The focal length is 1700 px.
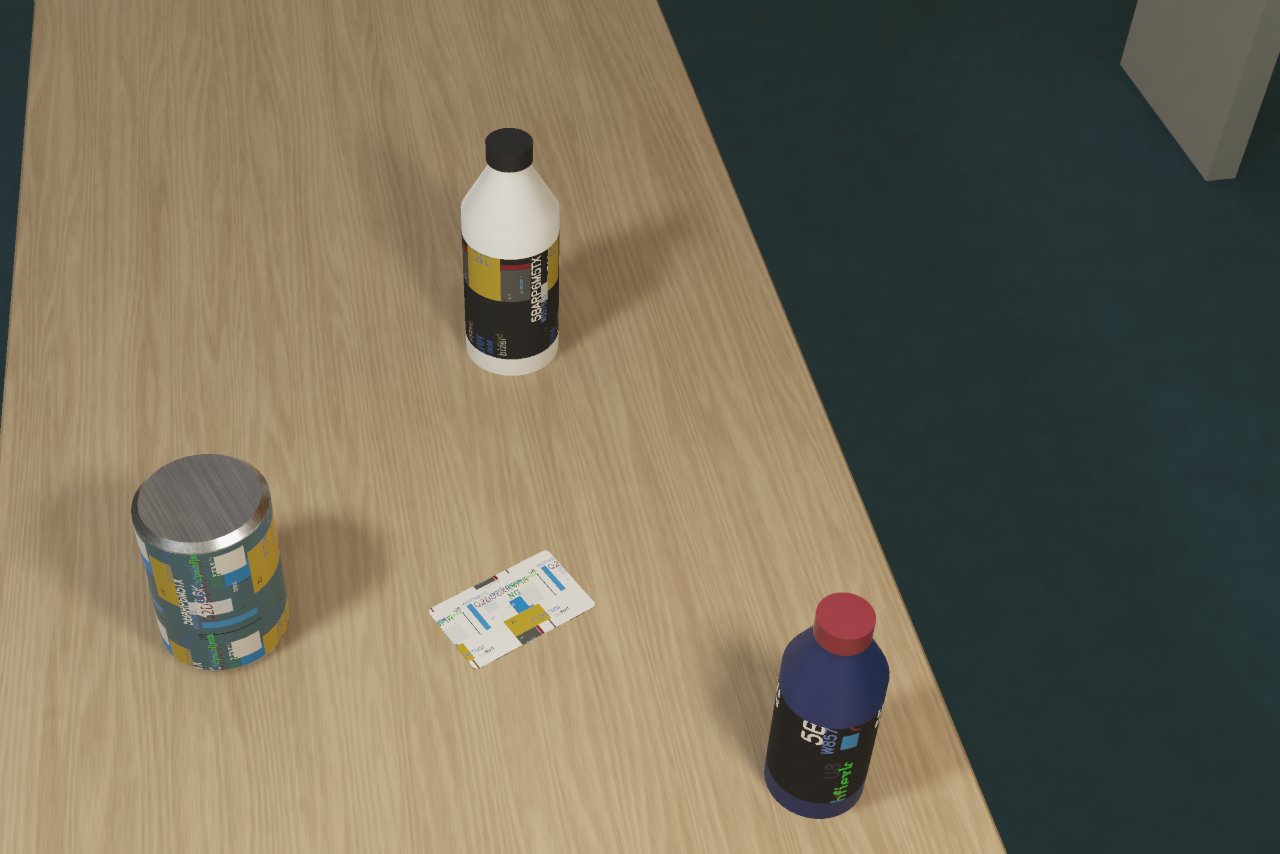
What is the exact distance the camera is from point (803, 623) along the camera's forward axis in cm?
101.6

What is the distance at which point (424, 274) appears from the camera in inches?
48.56

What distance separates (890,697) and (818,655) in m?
0.15

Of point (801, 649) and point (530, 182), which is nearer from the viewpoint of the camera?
point (801, 649)

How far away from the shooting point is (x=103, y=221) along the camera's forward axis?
1.26 metres

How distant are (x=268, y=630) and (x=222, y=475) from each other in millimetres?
98

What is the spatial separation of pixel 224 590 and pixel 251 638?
0.05 m

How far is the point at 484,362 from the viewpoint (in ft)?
3.80

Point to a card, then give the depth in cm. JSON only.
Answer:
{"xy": [511, 609], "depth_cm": 101.3}

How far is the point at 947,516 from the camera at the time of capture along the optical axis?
88.18 inches

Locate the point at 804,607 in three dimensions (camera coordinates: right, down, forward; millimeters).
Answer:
(99, 109, 1025)

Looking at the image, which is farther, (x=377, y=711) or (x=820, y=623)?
(x=377, y=711)

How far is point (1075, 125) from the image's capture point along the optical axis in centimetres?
290.4

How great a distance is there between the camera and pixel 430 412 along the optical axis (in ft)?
3.71

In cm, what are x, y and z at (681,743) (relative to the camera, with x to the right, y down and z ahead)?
(2.3, 17.7, 95.1)

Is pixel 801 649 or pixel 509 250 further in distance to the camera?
pixel 509 250

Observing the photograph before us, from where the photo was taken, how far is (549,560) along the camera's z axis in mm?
1042

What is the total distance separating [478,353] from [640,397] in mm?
115
